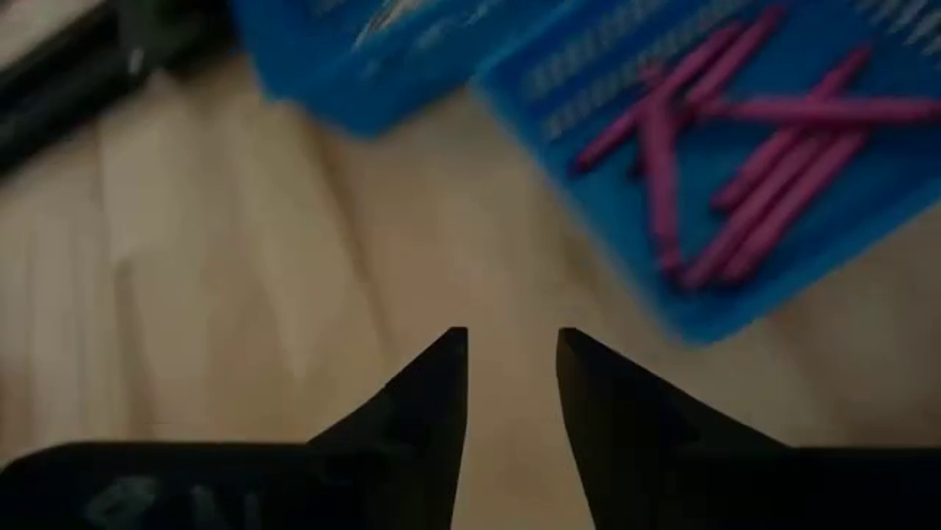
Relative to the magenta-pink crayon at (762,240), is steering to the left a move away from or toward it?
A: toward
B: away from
B: away from
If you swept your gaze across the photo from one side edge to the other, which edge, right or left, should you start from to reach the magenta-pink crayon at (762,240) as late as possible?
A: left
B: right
A: left
